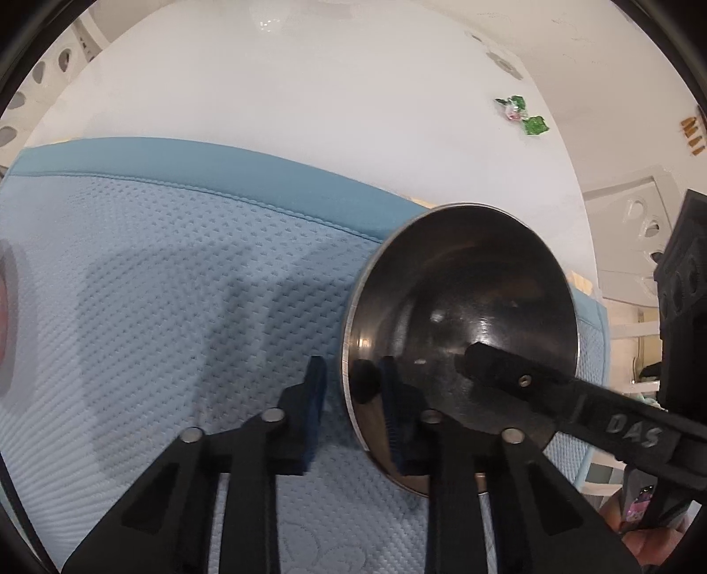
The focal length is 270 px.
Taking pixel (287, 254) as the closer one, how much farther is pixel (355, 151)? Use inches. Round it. 1 inch
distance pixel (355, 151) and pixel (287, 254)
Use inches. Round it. 3 inches
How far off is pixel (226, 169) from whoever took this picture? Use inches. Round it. 5 inches
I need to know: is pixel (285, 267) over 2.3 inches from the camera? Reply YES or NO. YES
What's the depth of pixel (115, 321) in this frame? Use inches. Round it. 4 inches
